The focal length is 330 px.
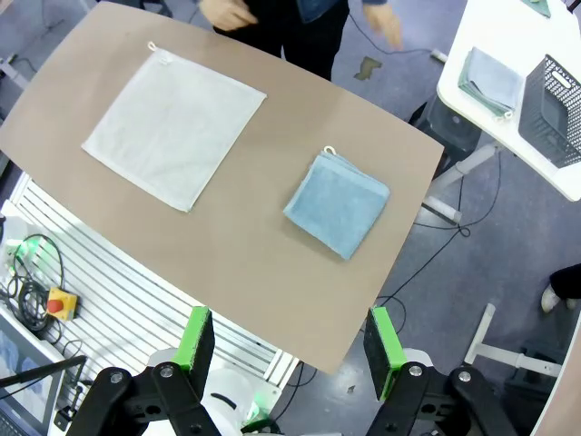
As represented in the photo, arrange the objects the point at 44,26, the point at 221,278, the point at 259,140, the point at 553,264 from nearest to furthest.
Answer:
the point at 221,278 → the point at 259,140 → the point at 553,264 → the point at 44,26

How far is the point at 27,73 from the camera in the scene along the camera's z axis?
175.7cm

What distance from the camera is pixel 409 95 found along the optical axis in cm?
176.4

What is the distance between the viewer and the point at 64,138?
0.71 metres

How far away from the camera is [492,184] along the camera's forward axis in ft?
5.52

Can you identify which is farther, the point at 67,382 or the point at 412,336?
the point at 412,336

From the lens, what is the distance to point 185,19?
5.978 ft

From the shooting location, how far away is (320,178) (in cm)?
69.7

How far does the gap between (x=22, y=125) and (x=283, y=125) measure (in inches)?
31.41

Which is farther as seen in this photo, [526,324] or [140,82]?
[526,324]

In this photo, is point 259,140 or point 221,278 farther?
point 259,140

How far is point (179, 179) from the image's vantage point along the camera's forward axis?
2.315ft

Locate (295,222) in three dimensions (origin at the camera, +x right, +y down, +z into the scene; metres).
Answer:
(0.007, -0.005, 0.667)

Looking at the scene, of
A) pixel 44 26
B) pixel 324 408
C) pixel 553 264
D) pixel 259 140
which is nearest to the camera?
pixel 259 140

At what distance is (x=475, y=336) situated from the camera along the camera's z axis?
1.51 meters

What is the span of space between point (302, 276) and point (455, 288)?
4.105 feet

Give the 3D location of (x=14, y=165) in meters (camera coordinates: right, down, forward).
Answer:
(-1.856, -0.398, 1.607)

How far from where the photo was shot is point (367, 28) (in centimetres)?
184.8

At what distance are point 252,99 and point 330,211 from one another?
1.077 ft

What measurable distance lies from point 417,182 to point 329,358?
441 mm

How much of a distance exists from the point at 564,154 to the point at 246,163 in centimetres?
87.9

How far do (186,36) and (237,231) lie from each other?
0.57 metres

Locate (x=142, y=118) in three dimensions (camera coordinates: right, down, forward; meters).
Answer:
(-0.368, -0.264, 0.730)
